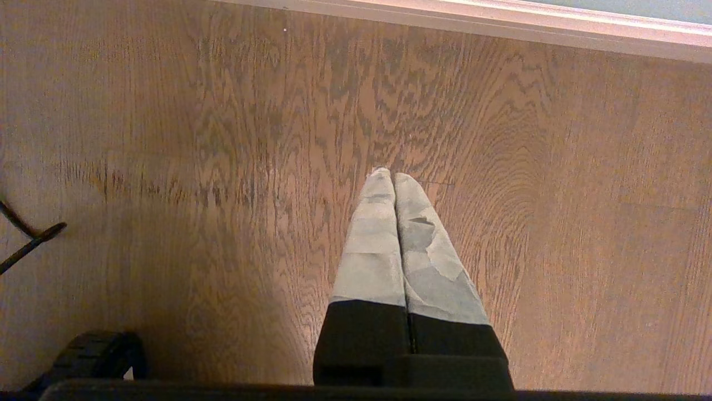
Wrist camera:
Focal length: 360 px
Input: How far is the surface at 219,72 from where the picture was taken?
Output: 20.5in.
Input: what depth is the surface at 48,211 at
Output: 21.2in.
Input: Estimate how far the surface at 504,71 lies from the surface at 354,138 in the physical scene.
Output: 9.9in.
